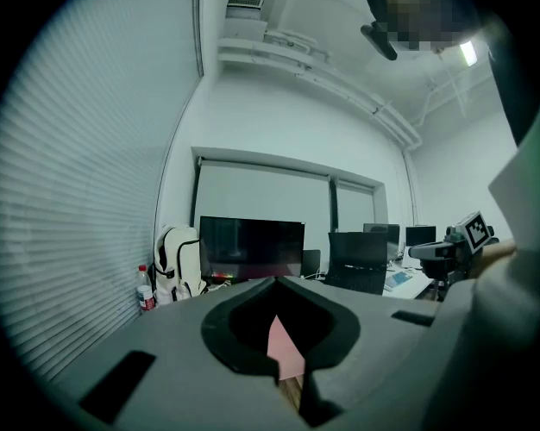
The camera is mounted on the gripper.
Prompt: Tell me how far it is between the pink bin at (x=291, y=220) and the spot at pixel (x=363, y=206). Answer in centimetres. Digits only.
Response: Can't see any pink bin.

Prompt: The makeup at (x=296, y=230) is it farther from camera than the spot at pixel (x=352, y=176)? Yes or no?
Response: No makeup in view.

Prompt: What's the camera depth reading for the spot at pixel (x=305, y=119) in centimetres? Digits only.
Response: 118.3

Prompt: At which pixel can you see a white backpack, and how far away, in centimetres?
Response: (x=178, y=263), 48.7cm

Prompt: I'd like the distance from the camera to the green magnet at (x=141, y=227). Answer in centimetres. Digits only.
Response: Green magnet not visible.

